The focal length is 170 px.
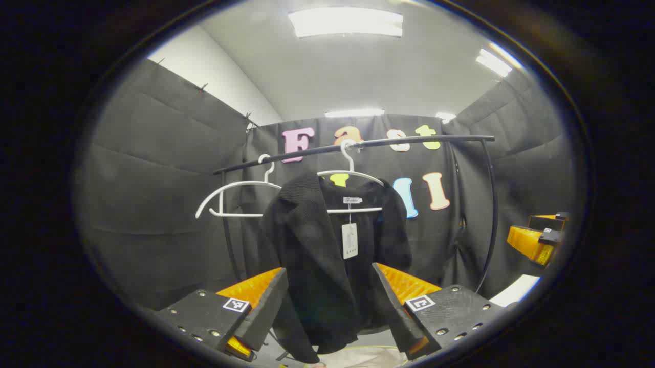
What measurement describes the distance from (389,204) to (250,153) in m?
1.29

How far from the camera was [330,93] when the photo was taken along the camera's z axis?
246.2 centimetres

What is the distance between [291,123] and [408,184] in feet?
3.86

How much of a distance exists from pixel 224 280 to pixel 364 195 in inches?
43.03

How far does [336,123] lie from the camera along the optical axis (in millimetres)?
1400

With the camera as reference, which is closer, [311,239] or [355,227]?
[311,239]

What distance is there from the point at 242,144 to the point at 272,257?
1372 millimetres

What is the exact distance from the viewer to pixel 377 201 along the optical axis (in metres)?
0.44

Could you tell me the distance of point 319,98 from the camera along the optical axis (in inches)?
103.25

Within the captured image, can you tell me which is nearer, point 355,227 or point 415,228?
point 355,227

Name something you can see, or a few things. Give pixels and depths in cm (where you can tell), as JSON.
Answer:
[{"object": "empty white hanger", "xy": [230, 199]}, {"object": "black jacket", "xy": [307, 246], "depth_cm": 26.1}, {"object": "black rail", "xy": [410, 140], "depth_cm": 40.1}]

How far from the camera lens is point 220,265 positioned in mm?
784

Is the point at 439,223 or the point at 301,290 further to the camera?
the point at 439,223

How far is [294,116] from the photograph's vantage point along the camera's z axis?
3.16 meters

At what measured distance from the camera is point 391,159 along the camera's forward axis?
1.16 metres

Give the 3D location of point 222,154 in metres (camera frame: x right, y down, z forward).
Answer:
(-0.806, -0.271, 1.045)

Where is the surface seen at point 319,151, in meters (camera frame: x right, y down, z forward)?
(-0.024, -0.107, 0.439)

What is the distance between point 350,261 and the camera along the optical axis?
0.37m
